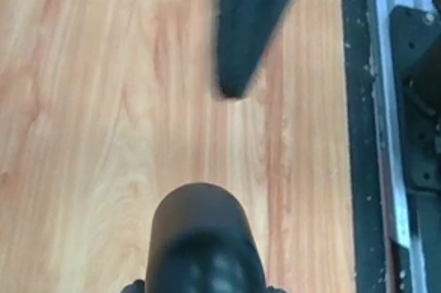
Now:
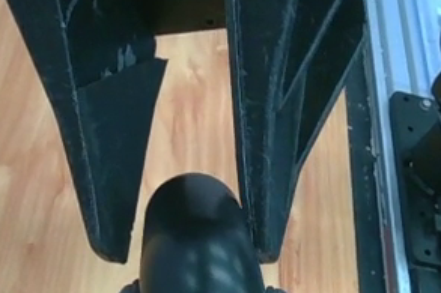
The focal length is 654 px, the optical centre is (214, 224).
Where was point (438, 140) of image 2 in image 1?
[440, 55]
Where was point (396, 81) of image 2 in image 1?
out of view
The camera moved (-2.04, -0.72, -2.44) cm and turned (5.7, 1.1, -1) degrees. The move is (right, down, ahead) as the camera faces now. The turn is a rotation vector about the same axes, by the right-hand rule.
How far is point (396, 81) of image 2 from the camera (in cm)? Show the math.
Match in image 1: out of view, so can't triangulate
Estimated depth ≈ 68.4 cm
